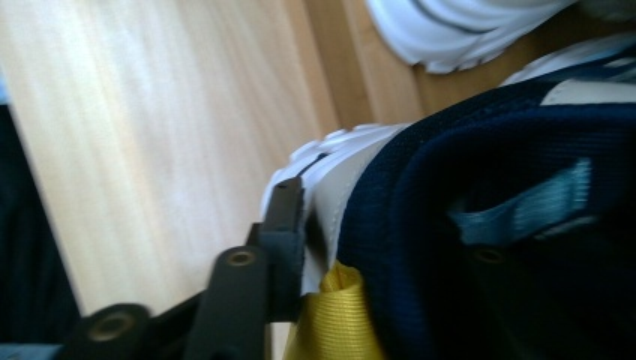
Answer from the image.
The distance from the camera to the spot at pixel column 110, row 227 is 0.324 metres.
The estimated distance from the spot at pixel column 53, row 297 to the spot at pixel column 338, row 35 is 0.425 metres.
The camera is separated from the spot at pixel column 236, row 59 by 0.329 metres.
